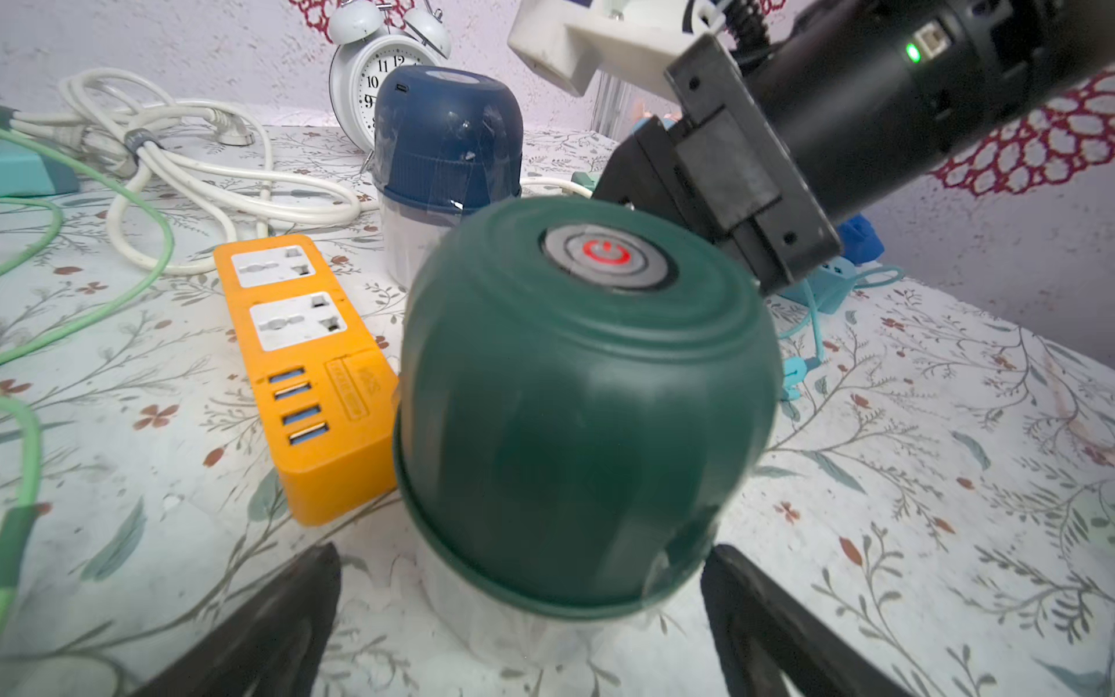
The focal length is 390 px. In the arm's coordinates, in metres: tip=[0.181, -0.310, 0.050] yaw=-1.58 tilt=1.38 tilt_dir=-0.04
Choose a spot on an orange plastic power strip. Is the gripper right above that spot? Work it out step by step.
Orange plastic power strip: pixel (323, 378)
Spot straight below the gripper: (507, 637)
Gap right in the picture ≈ -0.078 m
Gap up in the picture ≈ 0.066 m
Picture right, in the arm's axes = (cos(yaw), sin(yaw)) = (cos(-1.58), sin(-1.58)) = (-0.009, -1.000)
Picture up, in the arm's axes = (-sin(yaw), cos(yaw)) = (1.000, -0.009)
Move = gap right · picture right + gap up · picture up = -0.078 · (-0.009, -1.000) + 0.066 · (1.000, -0.009) = (0.067, 0.077) m
Target = tip + move = (0.181, -0.310) + (0.067, 0.077) = (0.248, -0.233) m
Distance to move = √(0.067² + 0.077²) = 0.102 m
Lined up (within 0.02 m)? 0.102 ≥ 0.02, so no
